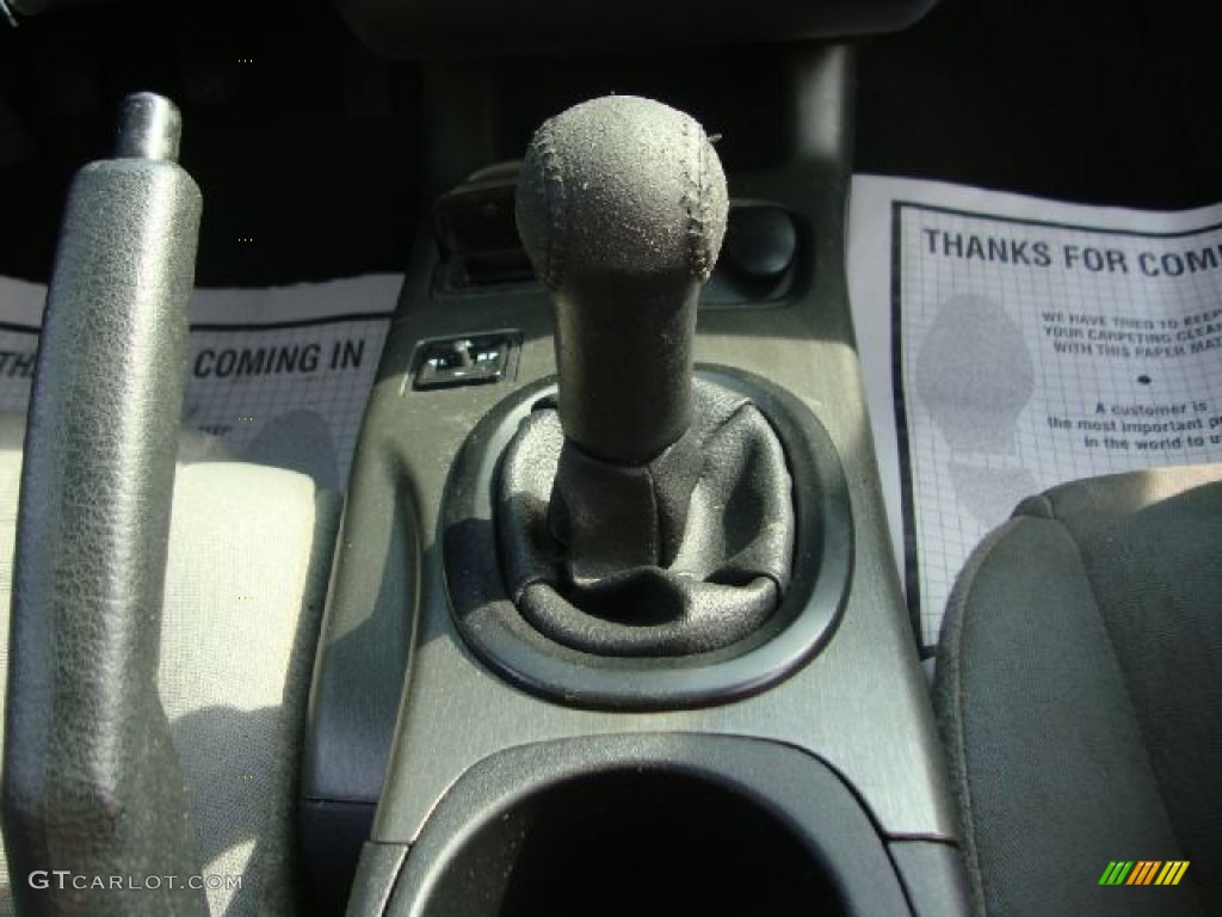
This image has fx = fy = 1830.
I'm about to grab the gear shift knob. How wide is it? Approximately 4.6 centimetres
